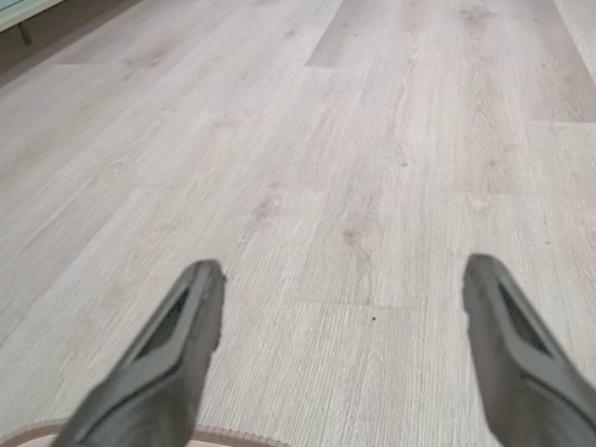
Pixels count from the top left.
pixel (85,204) distance from viewpoint ... 1148 millimeters
pixel (172,183) depth (from camera) ... 1185 millimeters
pixel (229,390) vs pixel (311,94) nearer camera ... pixel (229,390)
viewer distance to pixel (121,100) ... 1563 millimeters
depth to pixel (57,299) ... 936 millimeters
depth of pixel (335,71) ... 1626 millimeters
distance between pixel (57,299) and pixel (172,183) ... 333 millimeters
